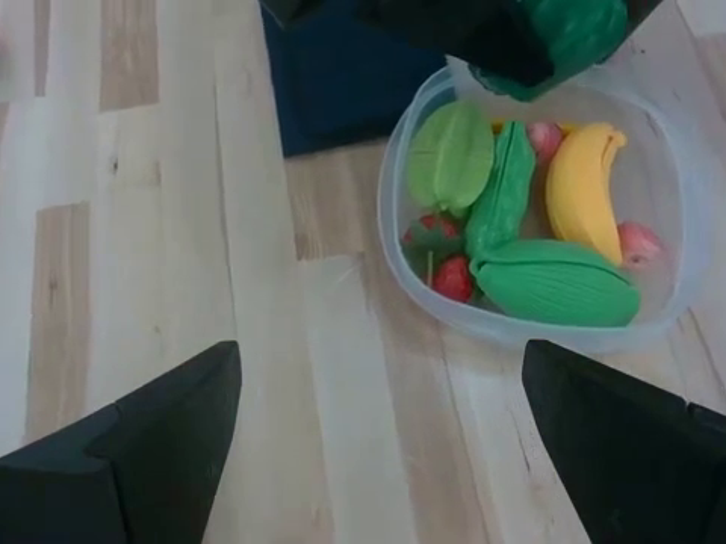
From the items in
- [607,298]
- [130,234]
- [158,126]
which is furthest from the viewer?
[158,126]

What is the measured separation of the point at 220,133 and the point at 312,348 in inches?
6.76

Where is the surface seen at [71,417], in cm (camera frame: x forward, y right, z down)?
(28.7, -17.7, 8.9)

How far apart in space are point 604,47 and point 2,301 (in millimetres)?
370

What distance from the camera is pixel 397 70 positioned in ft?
1.15

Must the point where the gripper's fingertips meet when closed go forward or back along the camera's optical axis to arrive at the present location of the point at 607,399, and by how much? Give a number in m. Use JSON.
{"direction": "back", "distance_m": 0.030}

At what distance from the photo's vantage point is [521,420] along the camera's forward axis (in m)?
0.28

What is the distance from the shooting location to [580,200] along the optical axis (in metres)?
0.29

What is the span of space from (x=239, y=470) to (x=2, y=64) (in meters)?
0.37

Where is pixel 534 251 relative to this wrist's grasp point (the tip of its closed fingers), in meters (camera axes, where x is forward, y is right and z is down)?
(0.146, 0.082, -0.030)

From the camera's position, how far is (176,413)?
0.234 ft

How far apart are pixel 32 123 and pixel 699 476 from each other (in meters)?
0.44

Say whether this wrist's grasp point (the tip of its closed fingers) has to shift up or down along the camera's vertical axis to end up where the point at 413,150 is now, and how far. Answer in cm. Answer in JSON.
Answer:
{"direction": "up", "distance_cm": 9.2}

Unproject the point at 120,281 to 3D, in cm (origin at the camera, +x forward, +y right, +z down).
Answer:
(31.5, -16.0, 0.7)

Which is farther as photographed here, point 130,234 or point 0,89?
point 0,89

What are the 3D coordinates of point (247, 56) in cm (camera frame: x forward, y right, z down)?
(37.4, -8.9, -16.6)

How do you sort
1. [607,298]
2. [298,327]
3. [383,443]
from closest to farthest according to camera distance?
[607,298], [383,443], [298,327]

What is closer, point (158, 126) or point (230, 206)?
point (230, 206)

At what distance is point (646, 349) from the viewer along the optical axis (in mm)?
296

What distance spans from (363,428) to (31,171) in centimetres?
29.9

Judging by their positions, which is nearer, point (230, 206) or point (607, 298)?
point (607, 298)

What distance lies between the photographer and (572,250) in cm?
25.9

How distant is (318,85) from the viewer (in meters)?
0.35

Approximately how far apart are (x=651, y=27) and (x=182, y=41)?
35.7cm

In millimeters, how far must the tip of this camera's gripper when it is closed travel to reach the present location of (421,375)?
191

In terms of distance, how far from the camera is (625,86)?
0.36 metres

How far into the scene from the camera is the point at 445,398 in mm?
288
